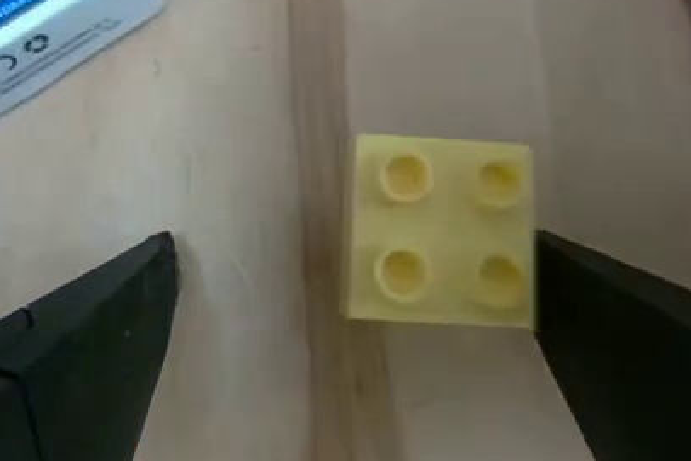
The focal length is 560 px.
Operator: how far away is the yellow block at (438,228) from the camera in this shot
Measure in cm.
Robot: 9.2 cm
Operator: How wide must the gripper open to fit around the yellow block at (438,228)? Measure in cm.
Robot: 3.1 cm
